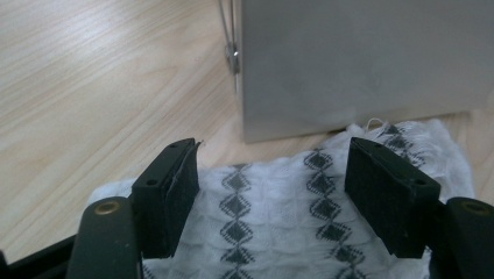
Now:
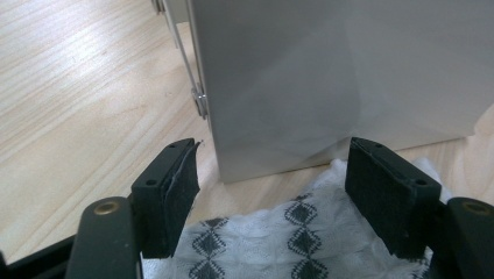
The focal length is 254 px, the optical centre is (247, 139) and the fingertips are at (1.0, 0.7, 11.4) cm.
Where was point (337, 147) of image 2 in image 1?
[352, 115]
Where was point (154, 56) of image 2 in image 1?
[182, 25]
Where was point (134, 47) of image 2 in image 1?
[161, 16]
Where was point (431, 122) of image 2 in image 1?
[440, 96]
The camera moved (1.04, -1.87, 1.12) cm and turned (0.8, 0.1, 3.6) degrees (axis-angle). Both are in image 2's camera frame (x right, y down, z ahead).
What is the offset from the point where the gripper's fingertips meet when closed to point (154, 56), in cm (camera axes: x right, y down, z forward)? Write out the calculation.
Match in image 1: (182, 25)
Lens distortion: small
Corrected for the turn = (182, 25) rotated by (-0.8, -0.1, -3.6) degrees = (175, 33)
Shift in y = 33 - 56 = -23 px
Pixels from centre = 33 - 139 = -106 px
Depth = (focal length · move down - pixels from centre · move ahead) / shift = (254 · (-1.87) - (-106) · 1.12) / (-23) = (-474.98 - (-118.72)) / (-23) = -356.26 / (-23) = 15.5 cm
Right of the camera = (x - centre x) · depth / focal length = (154 - 247) · 15.5 / 254 = -5.7 cm
Down from the camera = (y - centre y) · depth / focal length = (56 - 139) · 15.5 / 254 = -5.1 cm
Offset = (right, down, depth) - fingertips = (-5.7, -5.1, 15.5) - (1.0, 0.7, 11.4) = (-6.7, -5.8, 4.1) cm
Would closing now pinch that exact spot? no
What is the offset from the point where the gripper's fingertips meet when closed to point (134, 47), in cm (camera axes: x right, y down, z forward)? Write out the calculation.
Match in image 1: (161, 16)
Lens distortion: small
Corrected for the turn = (161, 16) rotated by (-0.8, -0.1, -3.6) degrees = (154, 26)
Shift in y = 26 - 47 = -21 px
Pixels from centre = 26 - 139 = -113 px
Depth = (focal length · move down - pixels from centre · move ahead) / shift = (254 · (-1.87) - (-113) · 1.12) / (-21) = (-474.98 - (-126.56)) / (-21) = -348.42 / (-21) = 16.6 cm
Right of the camera = (x - centre x) · depth / focal length = (134 - 247) · 16.6 / 254 = -7.4 cm
Down from the camera = (y - centre y) · depth / focal length = (47 - 139) · 16.6 / 254 = -6.0 cm
Offset = (right, down, depth) - fingertips = (-7.4, -6.0, 16.6) - (1.0, 0.7, 11.4) = (-8.4, -6.7, 5.2) cm
Would closing now pinch that exact spot? no
